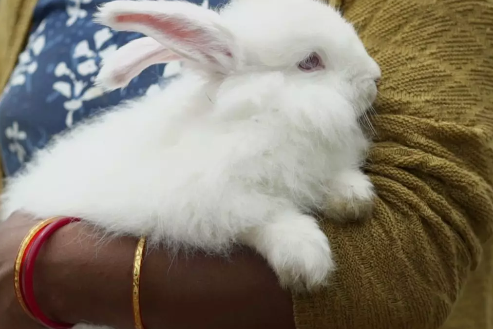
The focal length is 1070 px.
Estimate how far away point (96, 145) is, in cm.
75.7
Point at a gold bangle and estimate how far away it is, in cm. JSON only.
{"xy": [21, 259], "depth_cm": 71.1}
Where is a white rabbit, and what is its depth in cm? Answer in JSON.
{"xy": [218, 131], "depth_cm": 72.2}
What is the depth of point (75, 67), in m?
0.82
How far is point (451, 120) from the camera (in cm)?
69.4
